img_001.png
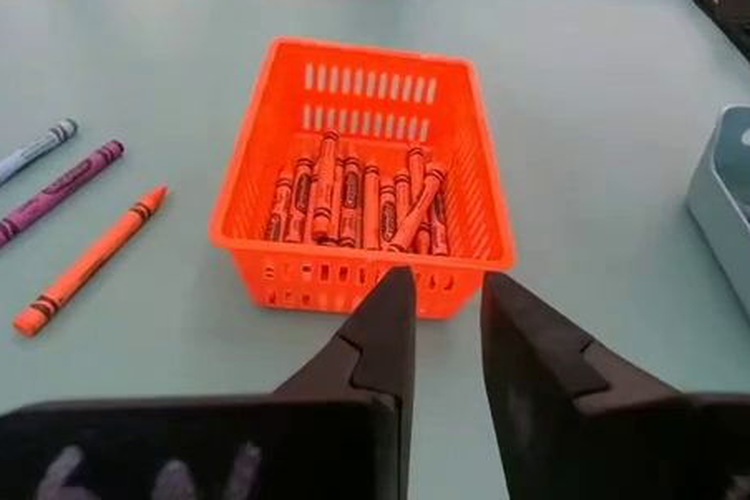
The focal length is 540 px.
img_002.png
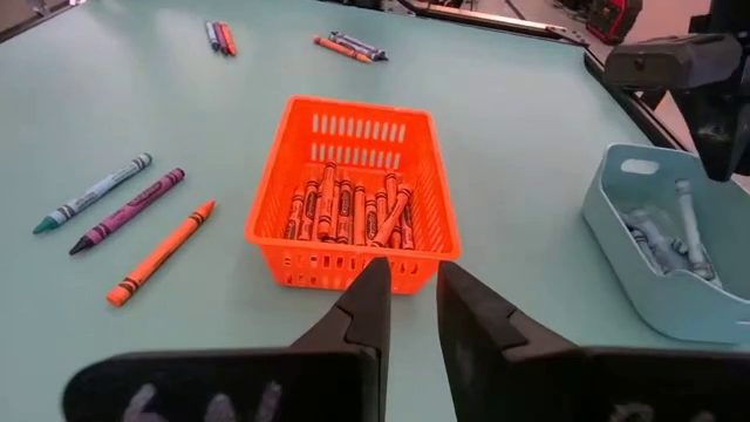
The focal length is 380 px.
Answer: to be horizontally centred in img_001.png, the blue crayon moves right.
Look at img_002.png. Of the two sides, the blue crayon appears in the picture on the left.
